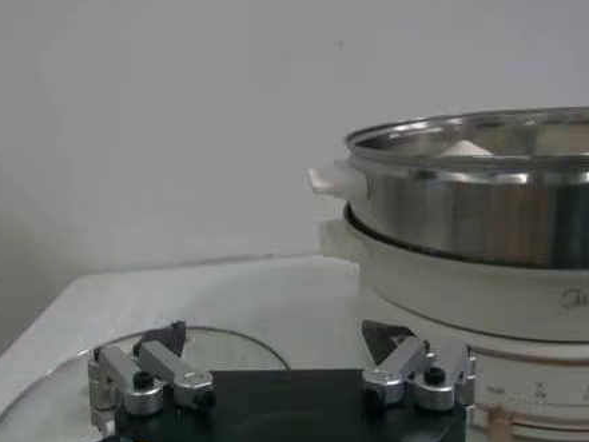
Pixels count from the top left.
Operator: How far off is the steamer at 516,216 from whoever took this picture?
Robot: 28.9 cm
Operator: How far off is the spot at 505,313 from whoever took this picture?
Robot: 31.5 cm
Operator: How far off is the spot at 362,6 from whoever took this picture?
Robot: 63.6 cm
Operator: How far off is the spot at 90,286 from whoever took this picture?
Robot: 66.4 cm
